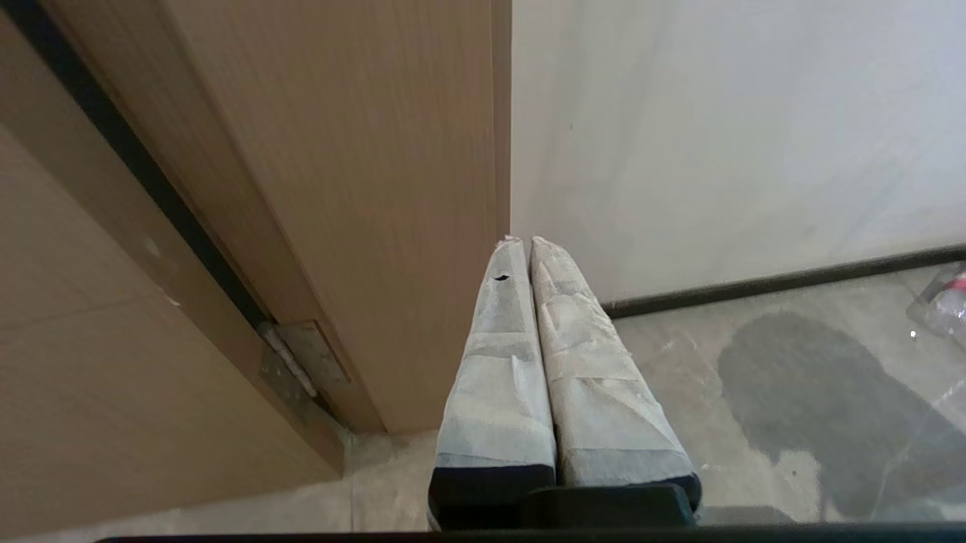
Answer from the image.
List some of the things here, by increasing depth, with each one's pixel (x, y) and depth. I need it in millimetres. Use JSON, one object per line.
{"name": "wooden door", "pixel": [349, 159], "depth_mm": 355}
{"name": "wooden door", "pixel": [130, 382], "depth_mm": 439}

